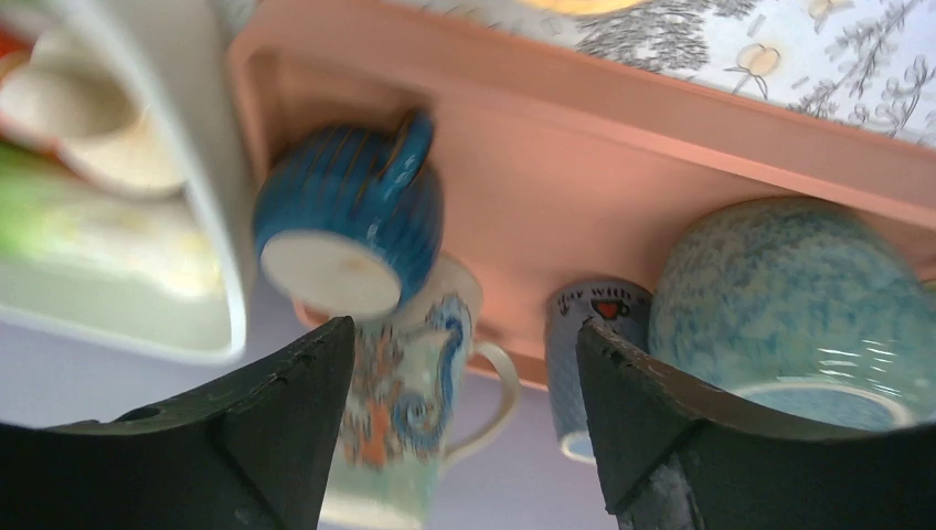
(1) Sighting down the gripper, is the dark blue mug at (353, 221) within 2 cm of that line? Answer yes or no.
Solution: no
(2) left or right of the gripper, the small blue heart mug at (602, 309)?
Solution: right
(3) Is the teal cup at (795, 298) left or right of the gripper, and by how much? Round it.
Solution: right: 12 cm
(4) The dark blue mug at (353, 221) — how far ahead of the fingertips along the approach axis? Round it.
Solution: 5 cm
(5) What is the separation between the fingertips and the patterned mug at (403, 409)? Round it.
Solution: 10 cm
(6) How far past the fingertips, in the pointing direction, is the teal cup at (795, 298)? Round it.
Solution: 2 cm
